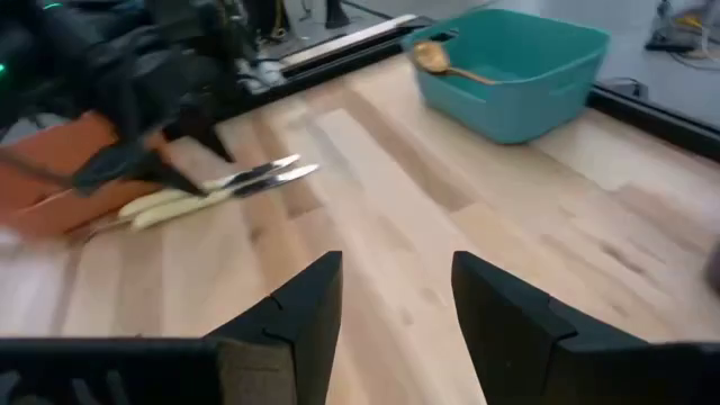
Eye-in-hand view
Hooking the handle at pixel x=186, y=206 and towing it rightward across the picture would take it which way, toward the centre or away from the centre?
toward the centre
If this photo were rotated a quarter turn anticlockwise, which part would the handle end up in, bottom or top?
bottom
